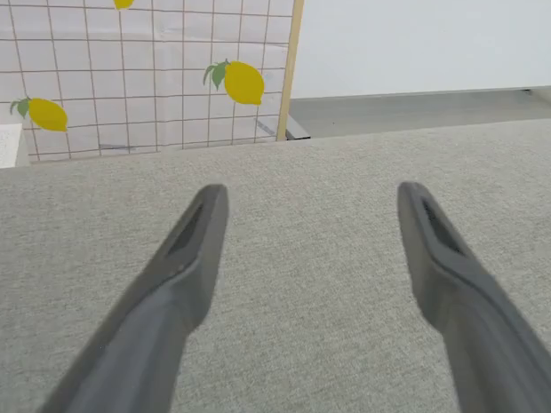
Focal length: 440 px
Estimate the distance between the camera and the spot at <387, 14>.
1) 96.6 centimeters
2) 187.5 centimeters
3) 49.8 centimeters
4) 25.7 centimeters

1) 96.6 centimeters

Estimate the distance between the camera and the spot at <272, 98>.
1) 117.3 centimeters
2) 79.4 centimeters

2) 79.4 centimeters

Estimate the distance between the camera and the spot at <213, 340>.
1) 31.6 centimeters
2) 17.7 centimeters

2) 17.7 centimeters

